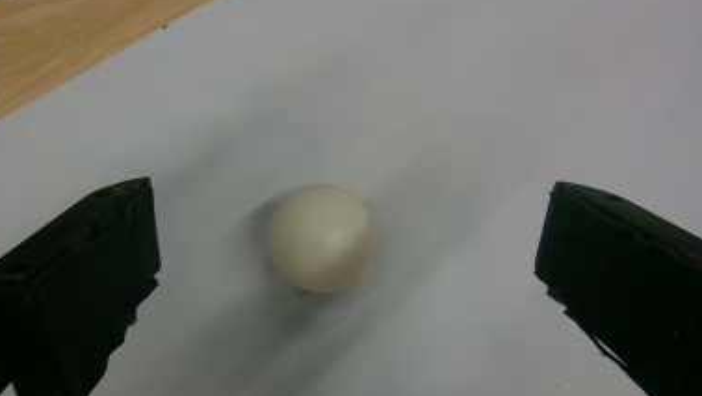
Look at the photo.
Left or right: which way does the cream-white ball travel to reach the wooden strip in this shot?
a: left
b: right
a: left
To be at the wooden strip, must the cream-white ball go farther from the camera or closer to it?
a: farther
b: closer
a: farther
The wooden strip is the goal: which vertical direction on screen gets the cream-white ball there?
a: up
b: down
a: up
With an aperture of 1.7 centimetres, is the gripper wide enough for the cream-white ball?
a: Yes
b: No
b: No
